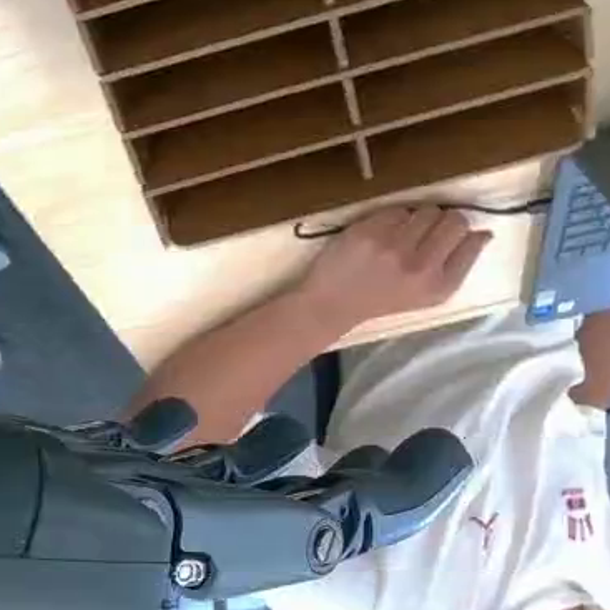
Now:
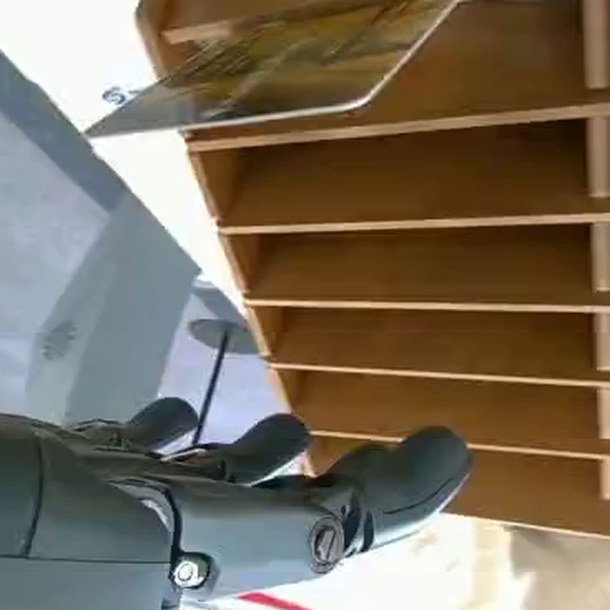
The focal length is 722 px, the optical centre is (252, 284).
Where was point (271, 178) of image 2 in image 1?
out of view
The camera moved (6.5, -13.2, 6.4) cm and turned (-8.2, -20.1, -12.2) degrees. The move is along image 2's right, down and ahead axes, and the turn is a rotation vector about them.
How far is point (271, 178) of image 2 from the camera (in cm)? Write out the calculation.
In image 1: out of view, so can't triangulate
Depth by eye ~ 20.5 cm
